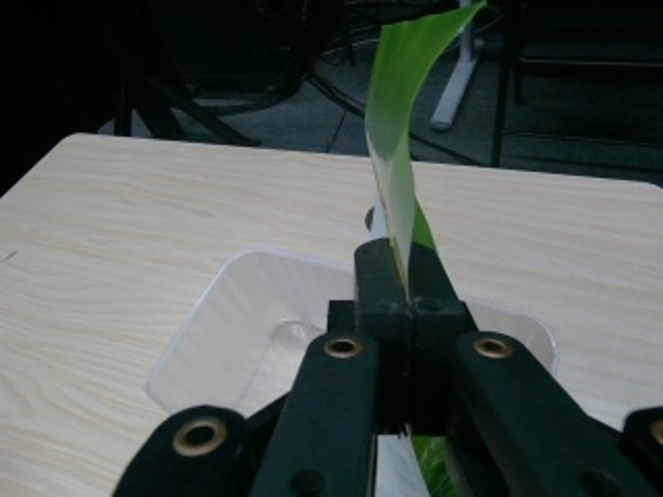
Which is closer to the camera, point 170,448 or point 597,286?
point 170,448

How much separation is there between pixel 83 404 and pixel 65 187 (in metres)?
0.340

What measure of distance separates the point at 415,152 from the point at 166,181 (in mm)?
1033

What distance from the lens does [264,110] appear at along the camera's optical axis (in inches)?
71.96

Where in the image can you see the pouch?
[396, 156]

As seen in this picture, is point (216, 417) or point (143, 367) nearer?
point (216, 417)

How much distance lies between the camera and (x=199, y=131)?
71.38 inches

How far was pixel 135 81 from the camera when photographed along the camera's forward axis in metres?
1.534

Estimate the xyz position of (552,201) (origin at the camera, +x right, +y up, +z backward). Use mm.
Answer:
(212, 45, -421)

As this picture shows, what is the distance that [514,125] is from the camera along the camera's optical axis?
140.7 centimetres

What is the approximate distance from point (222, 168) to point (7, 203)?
316 mm

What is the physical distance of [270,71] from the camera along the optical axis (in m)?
1.721

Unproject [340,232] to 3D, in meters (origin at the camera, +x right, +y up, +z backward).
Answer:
(0.010, 0.016, -0.461)

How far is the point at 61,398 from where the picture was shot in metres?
0.416

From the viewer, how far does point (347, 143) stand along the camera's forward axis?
1.586 m

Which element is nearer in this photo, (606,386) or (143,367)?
(606,386)

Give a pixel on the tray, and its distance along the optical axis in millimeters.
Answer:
(224,319), 350 millimeters

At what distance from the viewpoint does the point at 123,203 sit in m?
0.573

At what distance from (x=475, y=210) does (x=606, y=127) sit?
116.1 cm
